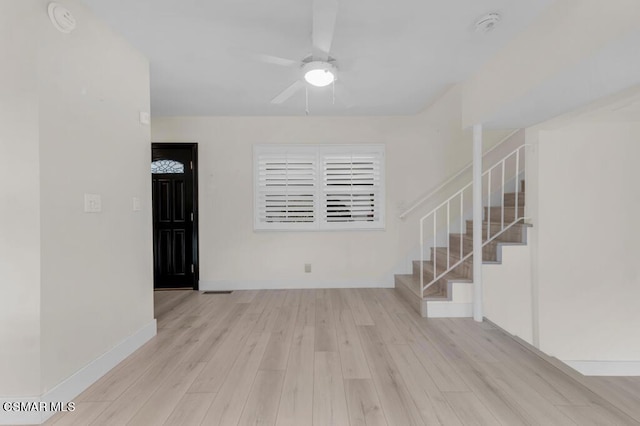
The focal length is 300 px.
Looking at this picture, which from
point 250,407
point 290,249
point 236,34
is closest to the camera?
point 250,407

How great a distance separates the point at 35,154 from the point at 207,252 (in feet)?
9.79

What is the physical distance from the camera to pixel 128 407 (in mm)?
1815

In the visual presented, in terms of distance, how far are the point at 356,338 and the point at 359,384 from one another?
0.75 meters

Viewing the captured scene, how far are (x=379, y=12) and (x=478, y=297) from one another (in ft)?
9.31

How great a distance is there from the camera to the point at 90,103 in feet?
6.88

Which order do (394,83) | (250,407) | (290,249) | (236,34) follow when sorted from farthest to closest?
(290,249) > (394,83) > (236,34) > (250,407)

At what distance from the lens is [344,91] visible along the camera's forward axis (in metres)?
3.55

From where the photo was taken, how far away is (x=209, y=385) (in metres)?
2.03

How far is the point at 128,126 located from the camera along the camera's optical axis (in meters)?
2.52

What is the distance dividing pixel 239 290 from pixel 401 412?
10.5 ft

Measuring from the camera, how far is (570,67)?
6.62 ft

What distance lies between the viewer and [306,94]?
359 centimetres

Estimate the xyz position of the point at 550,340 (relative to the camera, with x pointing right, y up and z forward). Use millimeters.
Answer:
(2727, -1509, 3568)

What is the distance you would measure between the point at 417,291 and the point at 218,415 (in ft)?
8.50

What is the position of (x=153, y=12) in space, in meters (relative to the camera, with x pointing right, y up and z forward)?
(-1.18, 1.42, 2.13)

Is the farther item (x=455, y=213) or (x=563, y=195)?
(x=455, y=213)

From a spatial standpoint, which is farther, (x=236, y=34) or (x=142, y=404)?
(x=236, y=34)

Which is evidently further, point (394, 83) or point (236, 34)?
point (394, 83)

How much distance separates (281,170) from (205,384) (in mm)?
3099

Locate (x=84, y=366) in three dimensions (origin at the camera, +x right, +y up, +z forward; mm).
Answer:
(-1577, -1028, 2020)

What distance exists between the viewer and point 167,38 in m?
2.45

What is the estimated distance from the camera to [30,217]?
1695 mm
